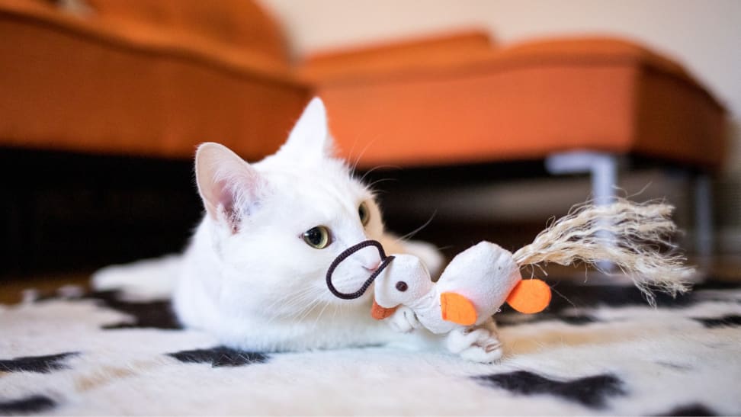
what length is the plush duck toy near (x=504, y=276)
(Unit: meters) Answer in JSON.
=> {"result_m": 0.209}
How far are the black elastic loop near (x=370, y=279) and the plush duck toy near (x=504, y=276) from each other? (Unit: meters) Answer in JSON.
=> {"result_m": 0.082}
Is the breadth of the white cat smaller than 0.4 metres? Answer in JSON.
=> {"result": true}
